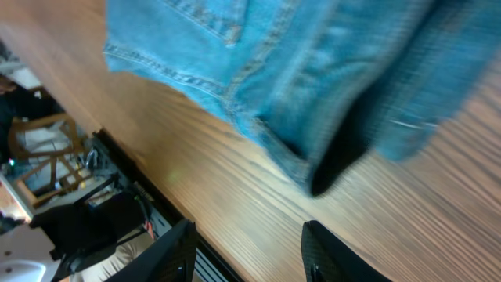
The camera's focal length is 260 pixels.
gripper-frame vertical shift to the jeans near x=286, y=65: Up 1.5 inches.
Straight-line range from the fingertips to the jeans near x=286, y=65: 6.2 inches.
